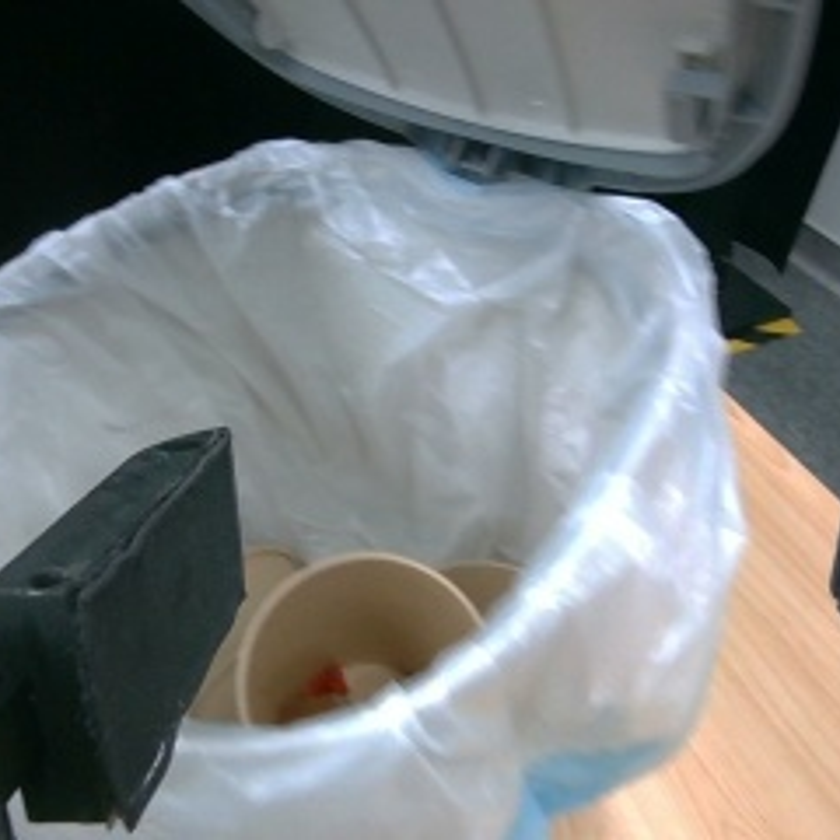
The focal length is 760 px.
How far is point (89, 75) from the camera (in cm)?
99.1
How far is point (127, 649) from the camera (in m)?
0.070
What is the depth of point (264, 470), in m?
0.342
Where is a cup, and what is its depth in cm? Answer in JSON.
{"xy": [362, 621], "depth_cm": 29.9}
